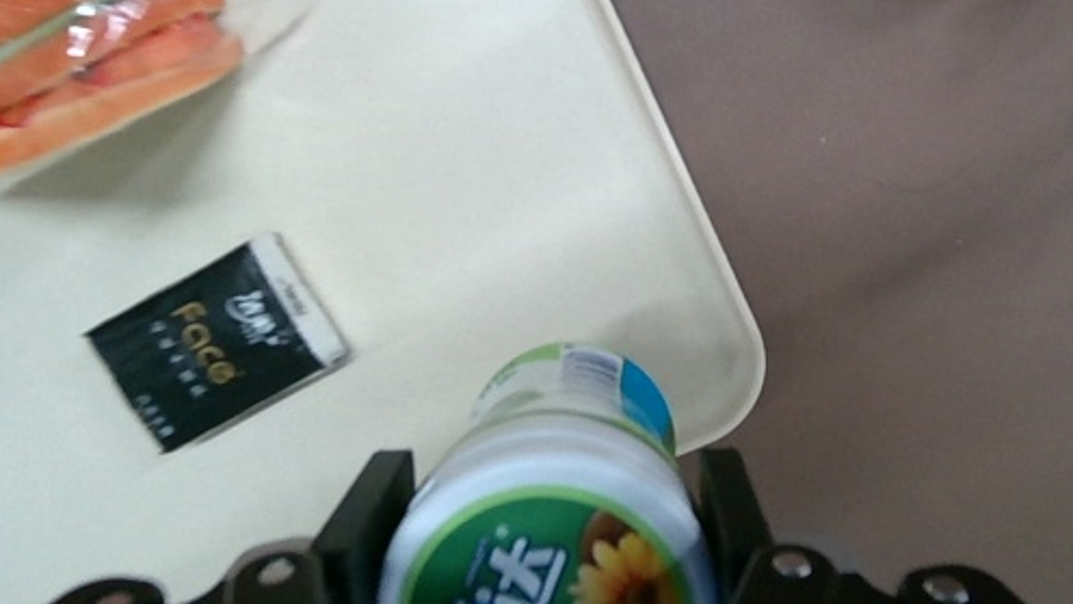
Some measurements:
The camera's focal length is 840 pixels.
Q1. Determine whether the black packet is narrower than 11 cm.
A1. yes

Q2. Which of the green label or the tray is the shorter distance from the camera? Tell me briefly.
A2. the green label

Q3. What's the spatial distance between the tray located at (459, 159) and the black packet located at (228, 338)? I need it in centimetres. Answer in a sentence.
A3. I'd say 10.4 cm.

